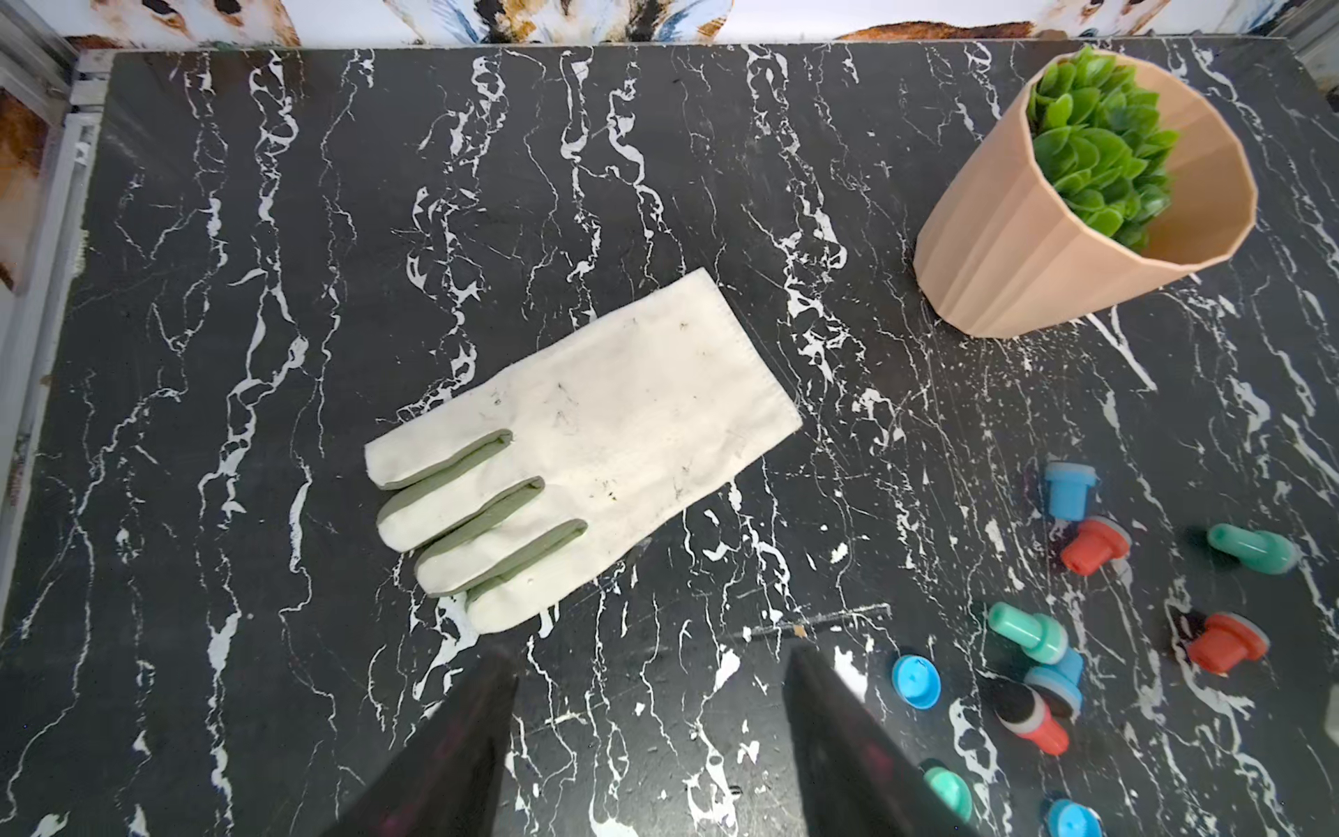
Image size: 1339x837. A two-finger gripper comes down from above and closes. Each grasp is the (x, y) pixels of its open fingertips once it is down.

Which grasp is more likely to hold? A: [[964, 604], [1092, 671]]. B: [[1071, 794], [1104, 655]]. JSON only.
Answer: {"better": "A", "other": "misses"}

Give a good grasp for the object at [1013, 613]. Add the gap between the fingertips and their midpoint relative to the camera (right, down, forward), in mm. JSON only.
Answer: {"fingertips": [[1022, 594], [1022, 763]], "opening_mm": 90, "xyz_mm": [227, 153, 288]}

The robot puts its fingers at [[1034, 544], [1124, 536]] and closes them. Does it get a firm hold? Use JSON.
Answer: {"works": true}

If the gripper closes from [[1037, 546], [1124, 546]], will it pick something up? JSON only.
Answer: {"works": true}

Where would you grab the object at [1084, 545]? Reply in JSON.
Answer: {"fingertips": [[1046, 448], [1091, 588]]}

